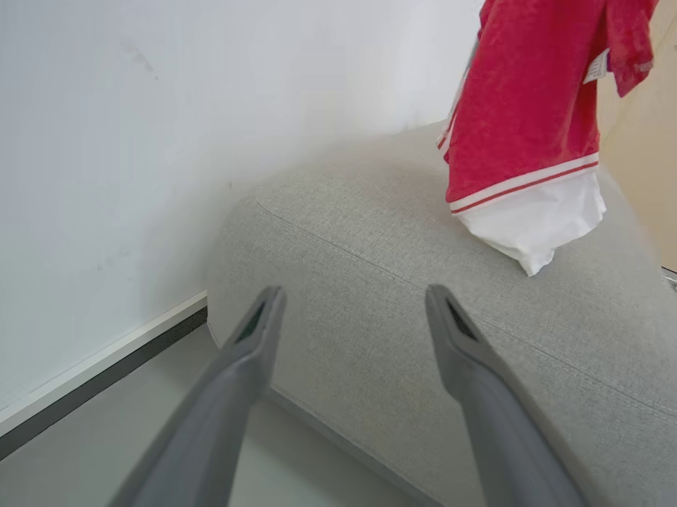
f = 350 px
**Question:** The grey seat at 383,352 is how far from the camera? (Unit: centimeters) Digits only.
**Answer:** 32.3

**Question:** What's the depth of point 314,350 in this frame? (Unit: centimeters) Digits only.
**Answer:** 36.3

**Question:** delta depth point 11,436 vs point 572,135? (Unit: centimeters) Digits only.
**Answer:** 10.0

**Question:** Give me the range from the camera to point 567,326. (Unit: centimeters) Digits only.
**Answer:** 29.2

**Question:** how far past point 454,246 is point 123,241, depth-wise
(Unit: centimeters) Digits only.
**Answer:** 8.7

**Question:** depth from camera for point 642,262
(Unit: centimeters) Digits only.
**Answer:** 39.2

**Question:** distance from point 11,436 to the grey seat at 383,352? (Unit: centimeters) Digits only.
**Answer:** 45.8

